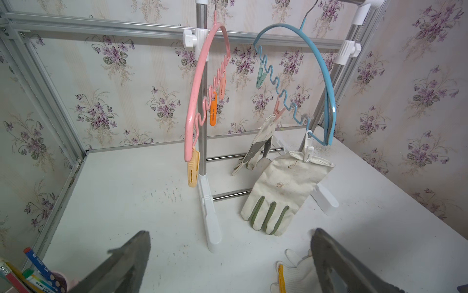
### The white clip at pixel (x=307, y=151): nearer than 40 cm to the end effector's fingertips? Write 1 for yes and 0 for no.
1

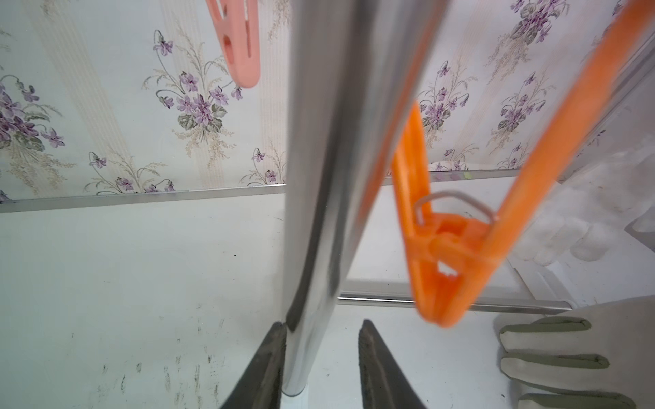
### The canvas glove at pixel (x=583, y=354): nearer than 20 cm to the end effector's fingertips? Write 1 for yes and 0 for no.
0

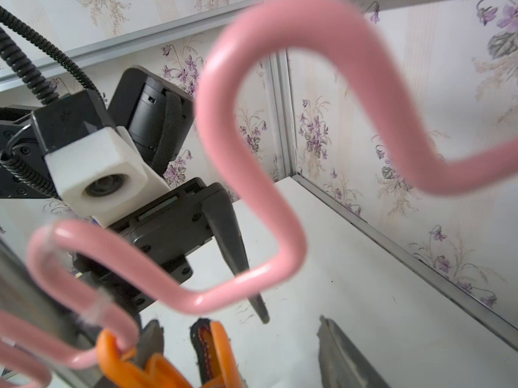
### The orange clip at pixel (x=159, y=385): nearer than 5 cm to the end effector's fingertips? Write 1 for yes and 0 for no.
1

